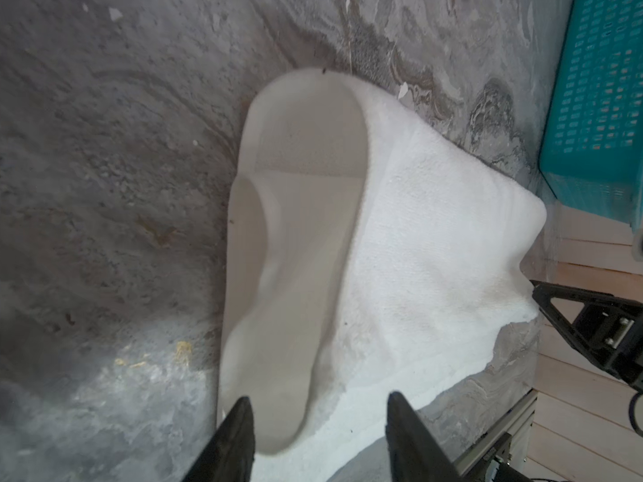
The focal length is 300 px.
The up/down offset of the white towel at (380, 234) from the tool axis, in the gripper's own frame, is 2.0 cm up.
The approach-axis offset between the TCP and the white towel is 7.7 cm.
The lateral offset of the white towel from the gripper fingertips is 3.3 cm to the right.
